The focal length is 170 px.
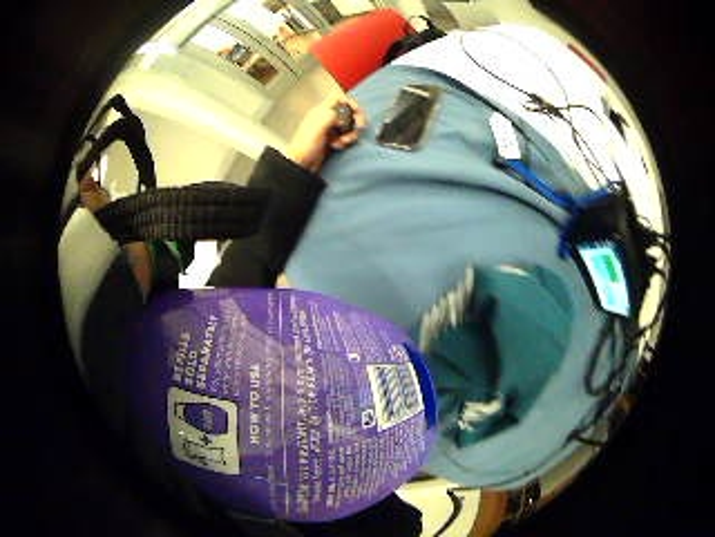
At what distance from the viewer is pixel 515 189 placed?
0.137 metres

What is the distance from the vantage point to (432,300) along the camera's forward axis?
169 mm

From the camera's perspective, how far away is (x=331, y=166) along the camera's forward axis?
22.9cm

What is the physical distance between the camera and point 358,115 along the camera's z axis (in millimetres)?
204

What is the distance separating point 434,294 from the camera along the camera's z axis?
0.554 feet

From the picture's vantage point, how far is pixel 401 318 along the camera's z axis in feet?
0.585

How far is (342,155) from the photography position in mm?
223

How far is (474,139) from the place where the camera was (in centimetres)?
16.2
